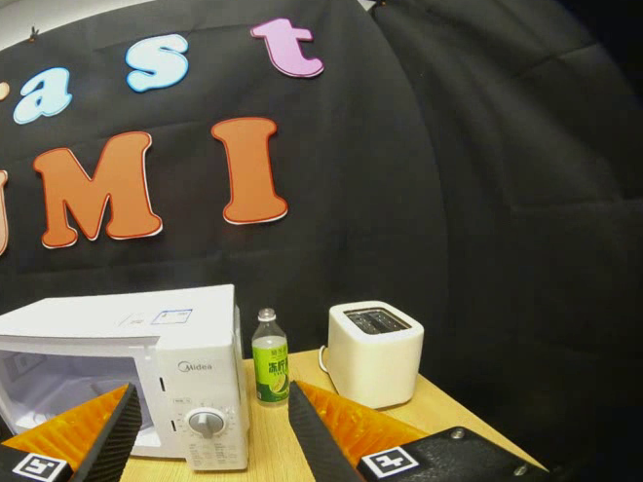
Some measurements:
Estimate the camera's range to the cream toaster at (373, 351).
42.5 cm

From where this photo was taken, how far away is the surface at (392, 206)?
83.1 cm

Let me know the depth of the surface at (170, 81).
65.8 cm

Distance of the surface at (371, 354) from the lens?
42.6 cm

